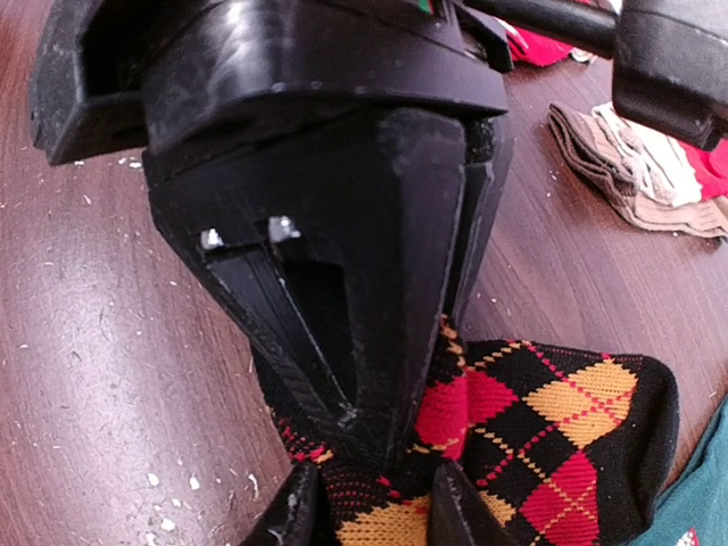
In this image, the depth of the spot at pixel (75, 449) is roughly 0.088 metres.
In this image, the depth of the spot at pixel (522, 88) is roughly 0.214 metres.
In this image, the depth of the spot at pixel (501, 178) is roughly 0.079 metres.
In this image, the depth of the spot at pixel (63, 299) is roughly 0.105 metres.
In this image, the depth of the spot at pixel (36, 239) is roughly 0.109 metres.
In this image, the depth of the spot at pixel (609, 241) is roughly 0.179 metres.
